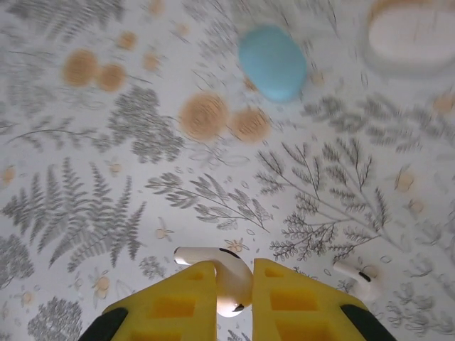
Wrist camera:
- How wide should I open the fingers to get around the closed light blue case, in centimeters?
- Roughly 4.2 cm.
- For this image, determine the depth of the fern-patterned tabletop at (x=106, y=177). [centimeters]
- Roughly 25.1 cm.
- What distance separates the closed light blue case from the camera, in centimeters?
- Roughly 20.3 cm.
- What size is the closed light blue case along its longest edge, in centimeters?
- Roughly 6.2 cm.
